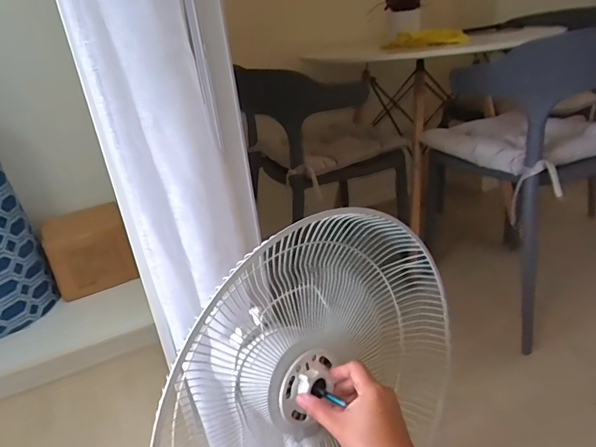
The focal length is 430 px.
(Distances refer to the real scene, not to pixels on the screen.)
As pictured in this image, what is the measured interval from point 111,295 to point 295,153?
0.79 metres

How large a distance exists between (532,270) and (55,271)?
1373mm

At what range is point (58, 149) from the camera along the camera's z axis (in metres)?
1.43

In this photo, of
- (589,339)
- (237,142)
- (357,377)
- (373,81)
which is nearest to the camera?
(357,377)

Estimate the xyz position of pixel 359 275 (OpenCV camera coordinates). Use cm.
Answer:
(8.2, 7.0, 58.2)

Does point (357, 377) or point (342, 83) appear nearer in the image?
point (357, 377)

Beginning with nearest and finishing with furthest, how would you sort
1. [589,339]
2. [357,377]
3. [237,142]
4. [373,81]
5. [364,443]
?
[364,443] → [357,377] → [237,142] → [589,339] → [373,81]

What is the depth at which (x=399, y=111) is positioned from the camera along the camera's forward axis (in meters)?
1.47

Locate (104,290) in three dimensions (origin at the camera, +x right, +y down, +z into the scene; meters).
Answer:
(-0.649, 0.223, 1.390)

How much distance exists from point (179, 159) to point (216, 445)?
484 millimetres

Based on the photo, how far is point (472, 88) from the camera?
1.51 metres

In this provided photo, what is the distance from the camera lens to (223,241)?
0.59m

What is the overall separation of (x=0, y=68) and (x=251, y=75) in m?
0.78

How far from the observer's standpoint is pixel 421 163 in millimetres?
1371

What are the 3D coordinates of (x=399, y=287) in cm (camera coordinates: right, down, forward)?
(14.6, 9.2, 62.2)

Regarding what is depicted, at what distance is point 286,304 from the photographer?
581mm

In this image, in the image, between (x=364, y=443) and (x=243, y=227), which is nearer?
(x=364, y=443)

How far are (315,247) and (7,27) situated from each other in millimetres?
1283

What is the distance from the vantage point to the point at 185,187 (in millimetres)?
537

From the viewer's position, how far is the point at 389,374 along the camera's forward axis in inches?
25.52

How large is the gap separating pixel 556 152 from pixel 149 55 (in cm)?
114.8

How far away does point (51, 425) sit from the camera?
1.09 metres

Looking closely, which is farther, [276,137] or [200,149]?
[276,137]
